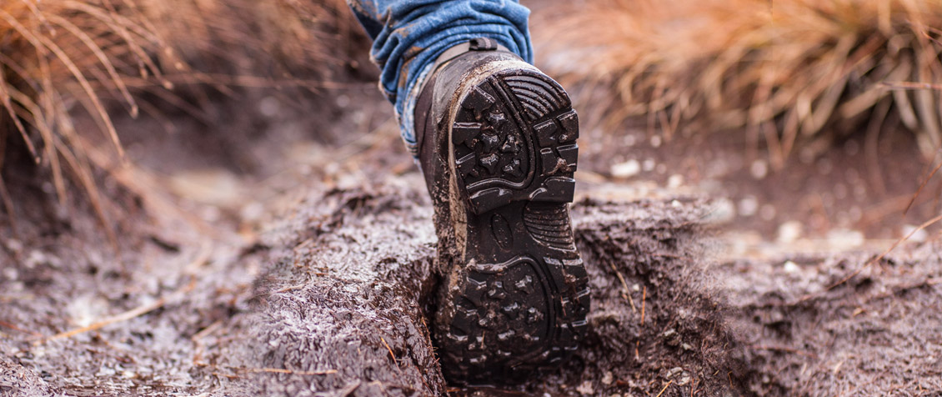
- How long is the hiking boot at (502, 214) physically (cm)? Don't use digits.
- Twenty-eight centimetres
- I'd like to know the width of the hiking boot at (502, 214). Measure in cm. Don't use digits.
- Eleven centimetres
